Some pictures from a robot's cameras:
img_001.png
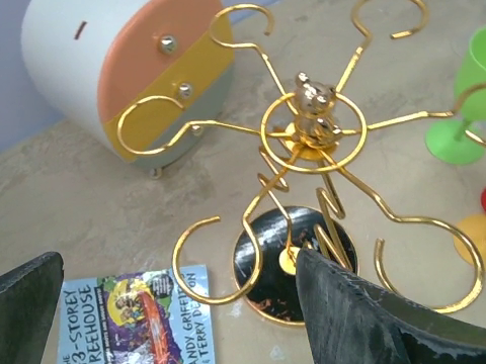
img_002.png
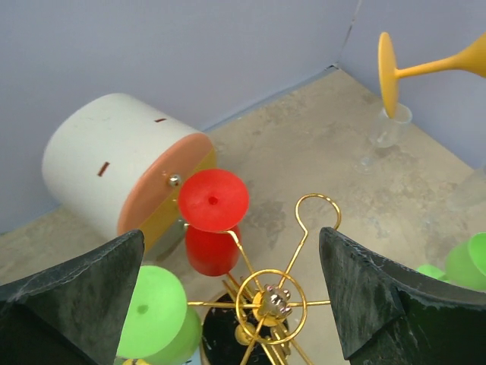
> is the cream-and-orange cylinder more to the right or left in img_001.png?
Left
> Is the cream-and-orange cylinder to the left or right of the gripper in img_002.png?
Left
